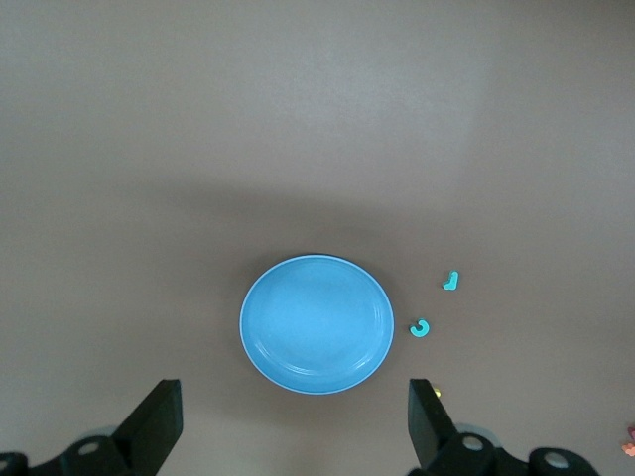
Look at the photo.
**Question:** which one is more distant the point at (227, 355) or the point at (452, 439)
**Answer:** the point at (227, 355)

**Question:** What distance separates the point at (199, 369) from the point at (452, 439)?
**Answer:** 19.3 inches

**Question:** If I'm looking through this camera, how far away is the point at (558, 196)?
**Answer:** 18.6 inches

**Question:** depth of the point at (20, 45)
**Answer:** 17.0 inches

**Question:** Give me the range from the camera to the point at (199, 369).
**Answer:** 21.1 inches

**Question:** Taking depth into account, what's the distance between the point at (589, 199) and the point at (558, 196)?
**Answer:** 1.6 inches

**Question:** Measure the point at (227, 355) to the point at (20, 45), straight line.
**Answer:** 17.5 inches

